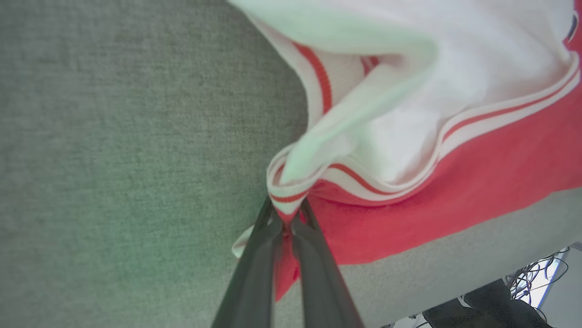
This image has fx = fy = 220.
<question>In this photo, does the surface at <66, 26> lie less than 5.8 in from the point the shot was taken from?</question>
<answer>Yes.</answer>
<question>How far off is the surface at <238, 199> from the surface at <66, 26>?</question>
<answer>3.6 in.</answer>
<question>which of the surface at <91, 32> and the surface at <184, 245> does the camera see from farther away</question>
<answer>The surface at <184, 245>.</answer>
